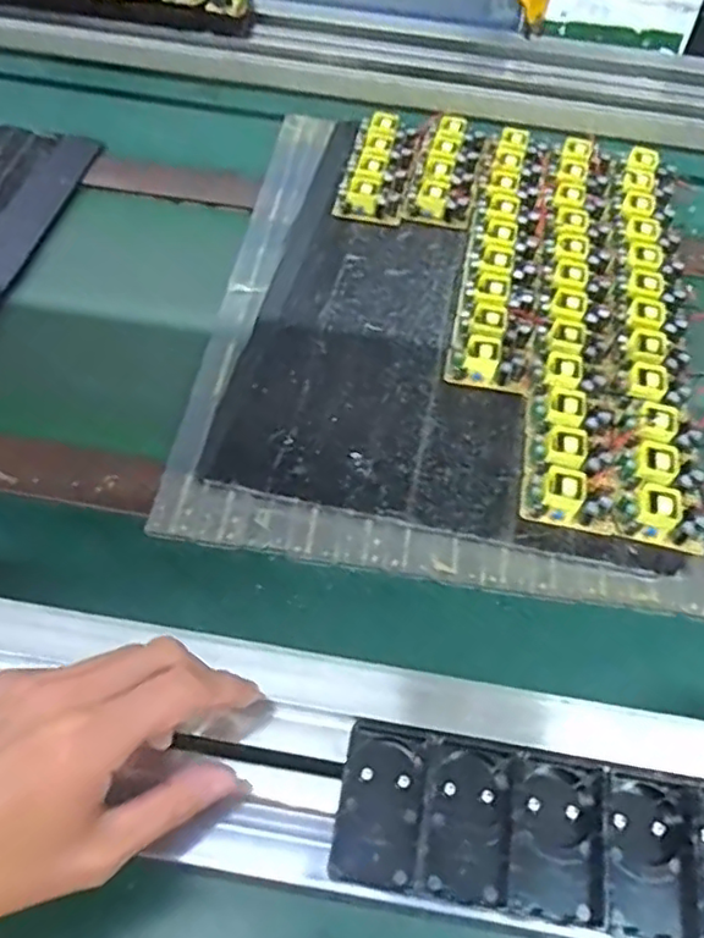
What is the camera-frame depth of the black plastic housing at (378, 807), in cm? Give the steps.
Edges: (396, 726), (369, 887)
Real size parallel to the image plane: about 8.0 cm
Size in pixels = sqrt((396 - 369)^2 + (887 - 726)^2) = 163 px
Focal length: about 730 px
Depth = focal length * real size / size in pixels = 730 * 8.0 / 163 = 35.8 cm
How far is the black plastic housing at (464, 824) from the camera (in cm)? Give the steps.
Edges: (470, 744), (461, 905)
Real size parallel to the image plane: about 7.8 cm
Size in pixels = sqrt((470 - 461)^2 + (905 - 744)^2) = 161 px
Depth = focal length * real size / size in pixels = 730 * 7.8 / 161 = 35.4 cm
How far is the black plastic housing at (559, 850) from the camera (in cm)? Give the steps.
Edges: (564, 764), (554, 924)
Real size parallel to the image plane: about 7.8 cm
Size in pixels = sqrt((564 - 554)^2 + (924 - 764)^2) = 160 px
Depth = focal length * real size / size in pixels = 730 * 7.8 / 160 = 35.6 cm
